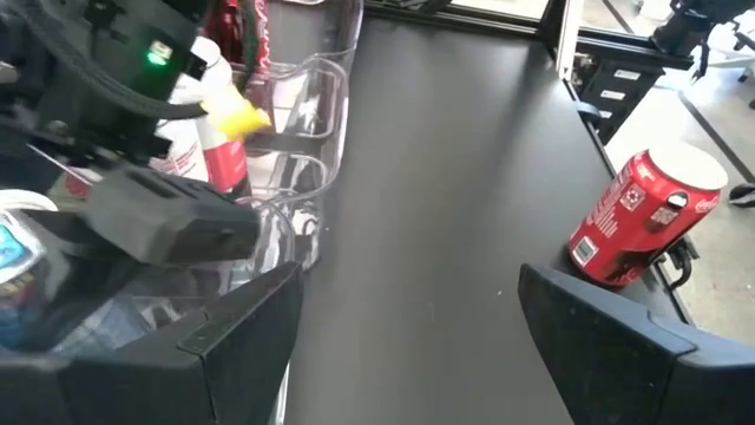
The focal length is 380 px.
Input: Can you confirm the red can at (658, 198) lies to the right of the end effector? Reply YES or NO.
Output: YES.
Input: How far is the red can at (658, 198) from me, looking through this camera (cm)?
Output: 27
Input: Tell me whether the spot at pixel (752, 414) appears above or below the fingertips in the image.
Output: Below.
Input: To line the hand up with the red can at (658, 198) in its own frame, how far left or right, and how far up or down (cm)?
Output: right by 19, then down by 3
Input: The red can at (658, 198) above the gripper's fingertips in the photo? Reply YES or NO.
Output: YES.
